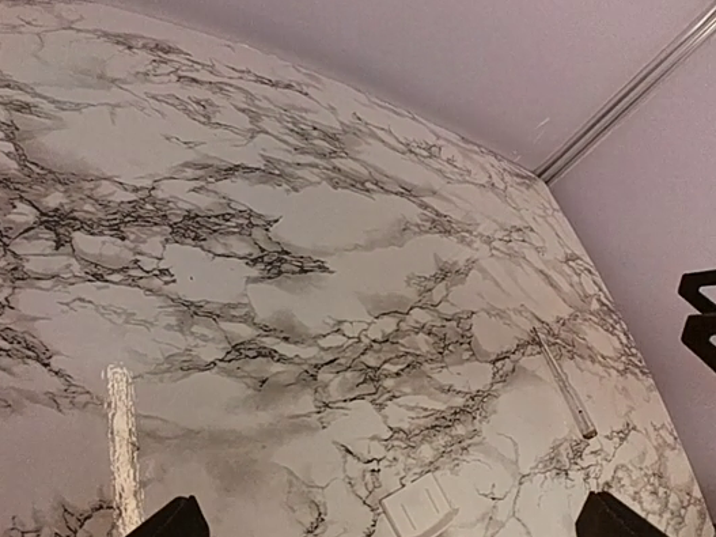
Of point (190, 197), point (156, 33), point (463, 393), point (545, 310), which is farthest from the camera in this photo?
point (545, 310)

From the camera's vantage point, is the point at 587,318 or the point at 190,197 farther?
the point at 587,318

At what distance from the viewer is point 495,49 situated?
0.614m

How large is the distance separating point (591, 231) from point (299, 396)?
2.327 feet

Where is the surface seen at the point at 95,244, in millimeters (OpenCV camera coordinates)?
(-155, -16, 242)

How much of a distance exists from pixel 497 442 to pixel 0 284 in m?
0.349

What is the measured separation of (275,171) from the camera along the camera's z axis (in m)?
0.375

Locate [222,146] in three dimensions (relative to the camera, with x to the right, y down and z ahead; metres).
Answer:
(-0.112, -0.101, 0.359)

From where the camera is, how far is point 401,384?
1.021 ft

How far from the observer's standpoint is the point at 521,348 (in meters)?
0.423

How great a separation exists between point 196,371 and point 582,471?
0.348 m

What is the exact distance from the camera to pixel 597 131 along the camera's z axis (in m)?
0.769

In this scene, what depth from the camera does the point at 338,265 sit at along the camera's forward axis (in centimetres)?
35.0

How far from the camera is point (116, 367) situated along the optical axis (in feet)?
0.683

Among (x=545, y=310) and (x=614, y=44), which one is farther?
(x=614, y=44)

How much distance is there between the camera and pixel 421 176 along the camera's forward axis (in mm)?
524

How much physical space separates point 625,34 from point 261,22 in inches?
23.11
